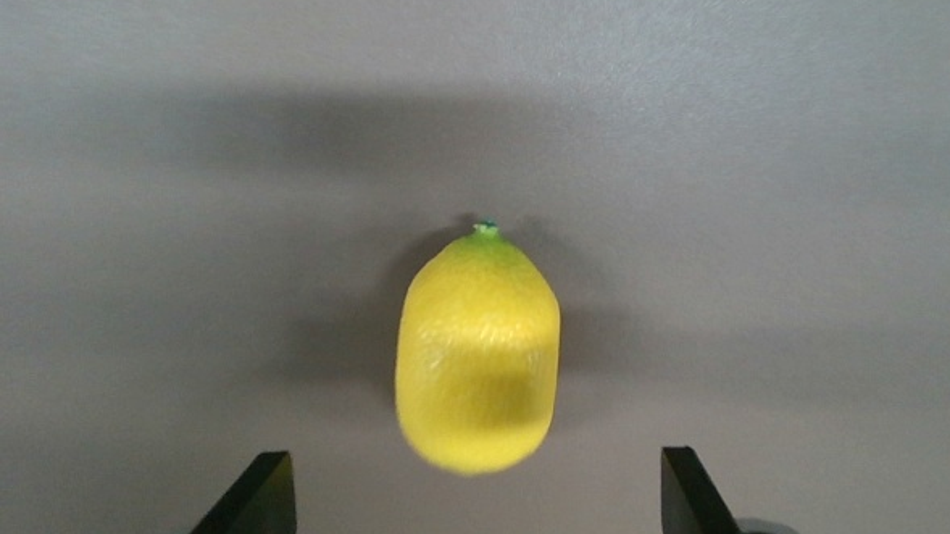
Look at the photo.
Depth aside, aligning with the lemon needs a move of 0.3 centimetres left and 2.1 centimetres up.
